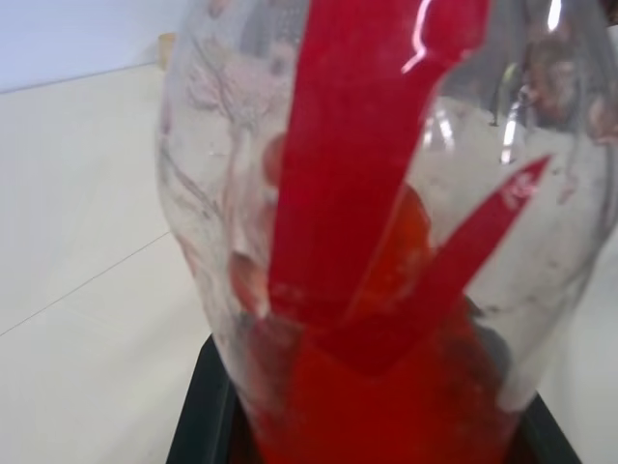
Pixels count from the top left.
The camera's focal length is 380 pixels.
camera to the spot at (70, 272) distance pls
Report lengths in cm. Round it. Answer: 24 cm.
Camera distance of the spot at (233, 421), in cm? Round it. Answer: 6 cm.
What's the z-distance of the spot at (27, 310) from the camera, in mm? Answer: 214 mm.
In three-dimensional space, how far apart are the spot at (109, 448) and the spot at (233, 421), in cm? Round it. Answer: 14 cm.
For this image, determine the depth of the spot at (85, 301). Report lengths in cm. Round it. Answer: 22 cm.
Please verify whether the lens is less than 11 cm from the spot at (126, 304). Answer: No.
